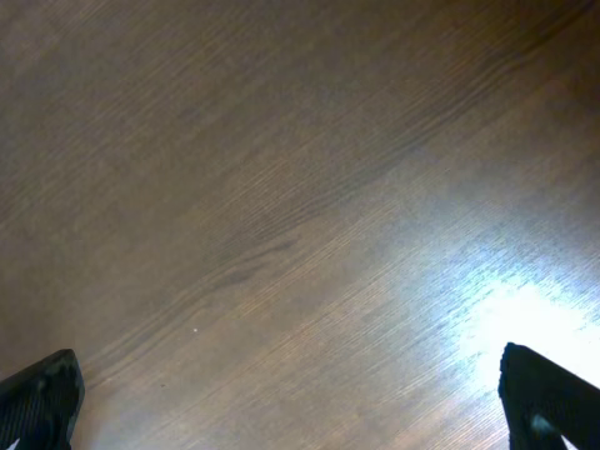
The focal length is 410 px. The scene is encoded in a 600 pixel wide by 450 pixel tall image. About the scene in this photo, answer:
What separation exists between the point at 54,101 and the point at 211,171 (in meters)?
0.157

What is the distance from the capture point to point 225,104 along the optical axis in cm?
36.6

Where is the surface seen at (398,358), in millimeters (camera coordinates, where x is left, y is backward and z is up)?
(-95, -402, -130)

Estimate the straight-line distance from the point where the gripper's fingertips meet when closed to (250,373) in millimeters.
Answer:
323

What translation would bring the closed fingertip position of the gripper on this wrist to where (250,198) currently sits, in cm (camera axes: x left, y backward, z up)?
(4.0, -28.1, 6.0)

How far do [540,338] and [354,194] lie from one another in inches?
9.17

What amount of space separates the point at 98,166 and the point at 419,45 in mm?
314

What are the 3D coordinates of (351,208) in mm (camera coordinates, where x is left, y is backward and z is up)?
(-48, -383, 16)

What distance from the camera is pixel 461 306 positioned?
40.0 centimetres

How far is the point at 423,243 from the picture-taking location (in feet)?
1.281

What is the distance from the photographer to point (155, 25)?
35.5 cm

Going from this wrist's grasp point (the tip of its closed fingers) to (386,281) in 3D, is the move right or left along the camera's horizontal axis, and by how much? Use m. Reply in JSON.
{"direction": "right", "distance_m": 0.088}

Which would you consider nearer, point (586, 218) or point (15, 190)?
point (15, 190)

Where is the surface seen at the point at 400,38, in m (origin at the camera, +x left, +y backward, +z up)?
(-0.090, -0.369, 0.169)

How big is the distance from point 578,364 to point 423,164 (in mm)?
253

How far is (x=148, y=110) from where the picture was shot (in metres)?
0.362

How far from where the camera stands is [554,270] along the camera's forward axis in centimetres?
40.1

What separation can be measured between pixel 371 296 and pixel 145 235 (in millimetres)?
223

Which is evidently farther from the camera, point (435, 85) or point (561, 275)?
point (561, 275)

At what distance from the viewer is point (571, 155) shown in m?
0.390

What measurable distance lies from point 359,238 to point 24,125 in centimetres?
32.8

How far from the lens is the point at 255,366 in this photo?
394 millimetres

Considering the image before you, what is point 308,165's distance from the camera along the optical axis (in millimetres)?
376

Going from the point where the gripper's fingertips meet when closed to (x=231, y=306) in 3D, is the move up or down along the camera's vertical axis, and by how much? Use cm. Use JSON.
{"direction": "down", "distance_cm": 4.4}
